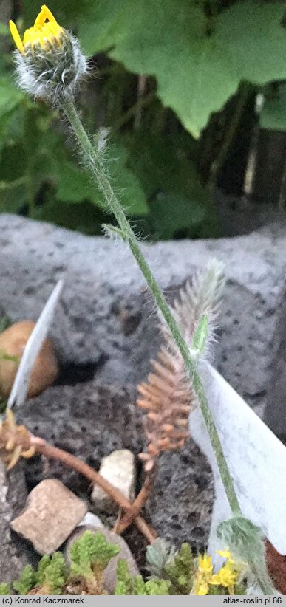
Input: Which one's nearer, the hawkweed plant @ column 58, row 89 or the brown rock @ column 49, row 516?
A) the brown rock B) the hawkweed plant
Output: B
Input: Which one's nearer, the hairy green stem @ column 156, row 292 or the light grey stone @ column 112, row 561?
A) the hairy green stem B) the light grey stone
Output: A
Input: How wide is the light grey stone @ column 112, row 561, for grasping purposes?
A) 10.1 cm B) 1.7 cm C) 5.5 cm D) 3.0 cm
Output: B
Input: Is the breadth of the brown rock @ column 49, row 516 smaller than 0.9 cm?
A) No B) Yes
Output: A
Input: The hawkweed plant @ column 58, row 89 — real length?
A) 31.2 cm B) 64.1 cm C) 15.2 cm D) 7.4 cm
Output: C
